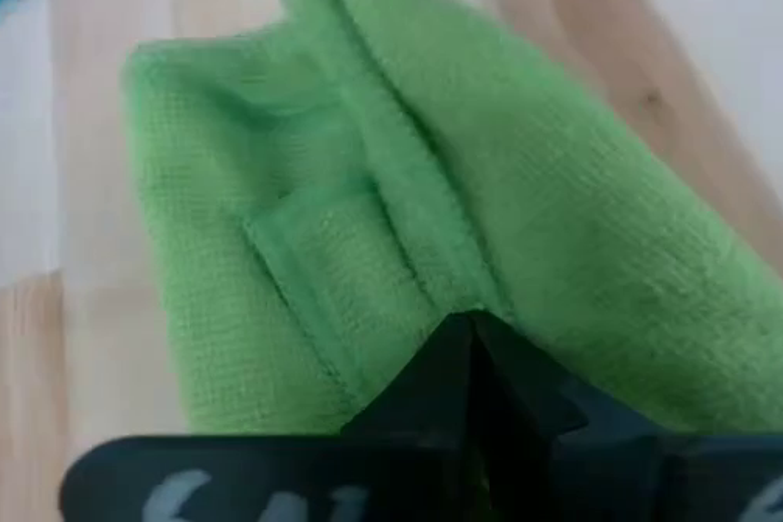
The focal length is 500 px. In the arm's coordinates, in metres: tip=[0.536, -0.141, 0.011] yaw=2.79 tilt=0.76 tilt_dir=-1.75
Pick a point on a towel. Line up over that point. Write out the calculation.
Towel: pixel (431, 210)
Going straight down, the gripper lands at: (467, 341)
Offset right in the picture ≈ -0.006 m
Offset up in the picture ≈ 0.026 m
Picture right, in the arm's axes = (cos(yaw), sin(yaw)) = (cos(2.79), sin(2.79)) = (-0.939, 0.344)
Picture up, in the arm's axes = (-sin(yaw), cos(yaw)) = (-0.344, -0.939)
Move = offset right × picture right + offset up × picture up = -0.006 × (-0.939, 0.344) + 0.026 × (-0.344, -0.939) = (-0.003, -0.026) m
New position = tip + move = (0.536, -0.141) + (-0.003, -0.026) = (0.533, -0.167) m
Distance to move = √((-0.003)² + (-0.026)²) = 0.026 m
Lined up before moving (within 0.02 m)? 0.026 ≥ 0.02, so no
